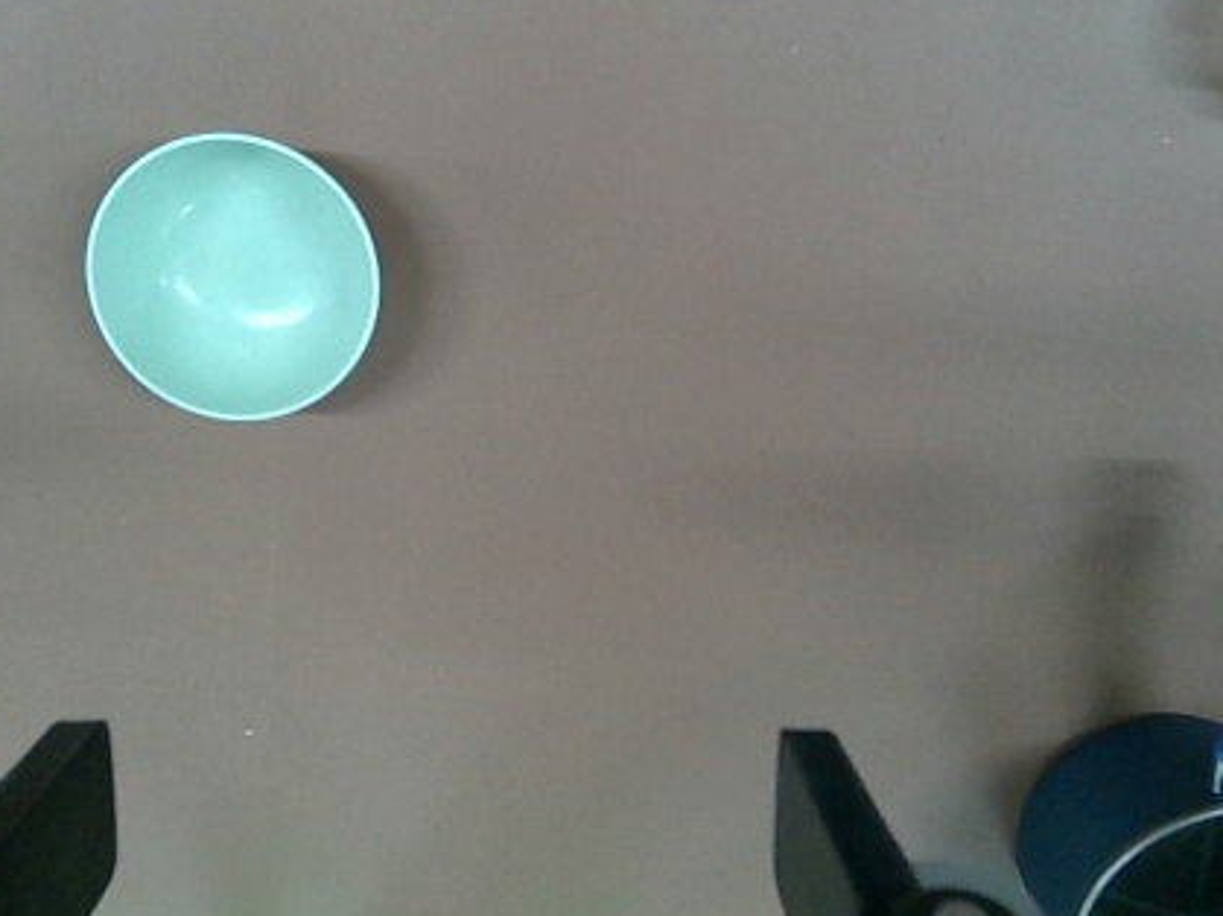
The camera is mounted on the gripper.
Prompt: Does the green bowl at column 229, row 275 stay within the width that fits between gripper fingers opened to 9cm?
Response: Nope.

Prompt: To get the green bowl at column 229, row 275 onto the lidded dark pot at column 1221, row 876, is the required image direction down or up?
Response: down

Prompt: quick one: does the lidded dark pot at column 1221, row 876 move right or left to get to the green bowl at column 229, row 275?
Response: left

